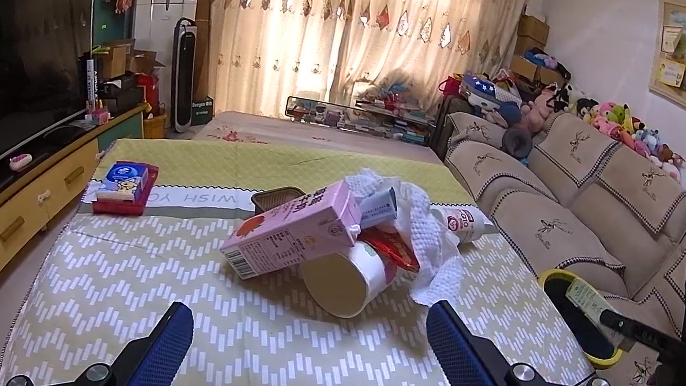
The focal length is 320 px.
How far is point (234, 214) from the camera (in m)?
0.372
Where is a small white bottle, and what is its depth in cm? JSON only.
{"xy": [463, 221], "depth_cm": 37.2}
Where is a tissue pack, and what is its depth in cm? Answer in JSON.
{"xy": [123, 188], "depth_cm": 33.2}
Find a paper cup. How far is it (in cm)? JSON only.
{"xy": [345, 283], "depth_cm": 25.3}
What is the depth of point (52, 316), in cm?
20.2
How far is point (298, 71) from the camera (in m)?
2.586
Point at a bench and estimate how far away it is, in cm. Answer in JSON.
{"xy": [226, 378], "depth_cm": 20.6}
